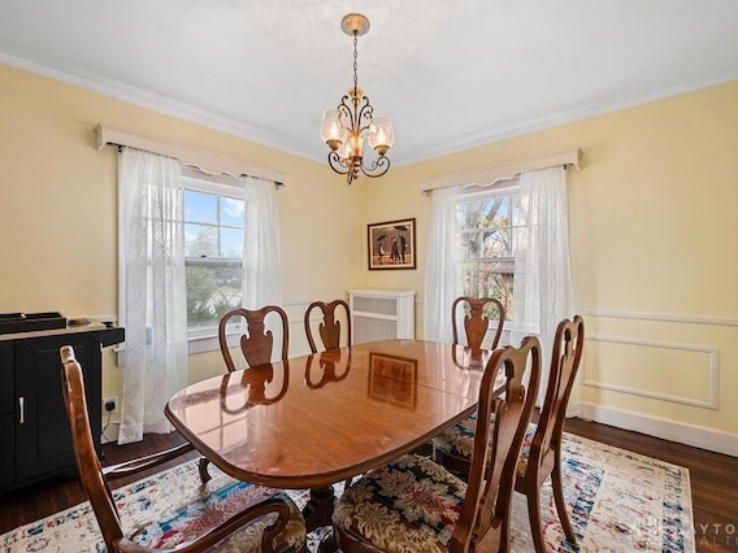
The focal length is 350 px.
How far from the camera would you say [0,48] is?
82.4 inches

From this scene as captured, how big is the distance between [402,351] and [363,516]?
1.17 meters

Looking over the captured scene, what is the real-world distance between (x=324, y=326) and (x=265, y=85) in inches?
69.9

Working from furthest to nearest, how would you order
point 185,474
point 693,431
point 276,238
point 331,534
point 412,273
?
point 412,273
point 276,238
point 693,431
point 185,474
point 331,534

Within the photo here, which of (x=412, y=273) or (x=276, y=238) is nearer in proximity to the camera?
(x=276, y=238)

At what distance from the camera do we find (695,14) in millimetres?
1879

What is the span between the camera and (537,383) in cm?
104

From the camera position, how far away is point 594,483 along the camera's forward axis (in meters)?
2.06

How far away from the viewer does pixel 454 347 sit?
7.70ft

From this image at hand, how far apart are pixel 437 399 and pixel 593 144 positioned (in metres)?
2.68

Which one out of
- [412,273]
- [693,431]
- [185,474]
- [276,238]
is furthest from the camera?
[412,273]

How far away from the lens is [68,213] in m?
2.37

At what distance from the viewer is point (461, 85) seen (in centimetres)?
255

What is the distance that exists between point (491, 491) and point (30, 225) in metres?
2.96

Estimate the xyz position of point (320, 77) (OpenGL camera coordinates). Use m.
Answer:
(-0.33, 1.36, -2.41)

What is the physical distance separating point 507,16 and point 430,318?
261 centimetres

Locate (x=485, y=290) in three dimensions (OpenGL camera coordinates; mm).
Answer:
(1151, -134, -3530)

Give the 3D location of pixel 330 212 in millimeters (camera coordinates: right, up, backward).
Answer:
(-453, 757, -4154)

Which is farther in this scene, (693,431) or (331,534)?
(693,431)

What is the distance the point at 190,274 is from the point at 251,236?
63cm

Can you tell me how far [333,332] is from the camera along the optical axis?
246 cm

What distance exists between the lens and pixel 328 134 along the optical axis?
5.88ft
